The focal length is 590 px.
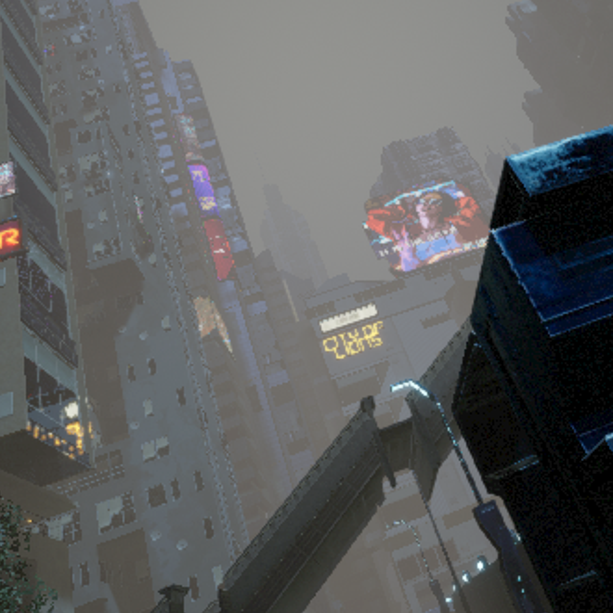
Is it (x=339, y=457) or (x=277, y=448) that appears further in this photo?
(x=277, y=448)

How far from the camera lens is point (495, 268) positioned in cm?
484

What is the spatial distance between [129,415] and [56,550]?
1365 cm

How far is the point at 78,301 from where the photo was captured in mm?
47447

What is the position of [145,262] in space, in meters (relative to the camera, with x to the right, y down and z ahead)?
(-12.14, -3.47, 48.43)

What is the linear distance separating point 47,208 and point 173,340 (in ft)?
43.6

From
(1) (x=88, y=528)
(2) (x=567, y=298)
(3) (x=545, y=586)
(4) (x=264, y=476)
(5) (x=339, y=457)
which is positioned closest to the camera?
(2) (x=567, y=298)

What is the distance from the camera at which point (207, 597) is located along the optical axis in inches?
1422

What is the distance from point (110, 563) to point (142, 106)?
4678 cm

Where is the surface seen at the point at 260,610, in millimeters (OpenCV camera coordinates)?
(-1067, 8014, 16234)

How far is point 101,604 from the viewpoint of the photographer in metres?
38.3

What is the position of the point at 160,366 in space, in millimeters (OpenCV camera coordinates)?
(-9916, 4216, 43846)

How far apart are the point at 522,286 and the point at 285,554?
14395 mm

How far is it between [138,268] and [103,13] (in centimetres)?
3494

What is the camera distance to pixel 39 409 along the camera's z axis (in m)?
26.2

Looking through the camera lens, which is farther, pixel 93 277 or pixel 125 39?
pixel 125 39

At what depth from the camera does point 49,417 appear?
26.8 metres

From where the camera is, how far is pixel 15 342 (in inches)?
1006

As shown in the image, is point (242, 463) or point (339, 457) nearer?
point (339, 457)

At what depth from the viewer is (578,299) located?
4.29 metres

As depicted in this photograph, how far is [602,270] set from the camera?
4382 millimetres

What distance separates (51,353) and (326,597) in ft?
173

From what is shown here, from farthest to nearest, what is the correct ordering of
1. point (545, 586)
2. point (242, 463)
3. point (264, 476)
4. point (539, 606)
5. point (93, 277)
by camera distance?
point (264, 476)
point (242, 463)
point (93, 277)
point (539, 606)
point (545, 586)
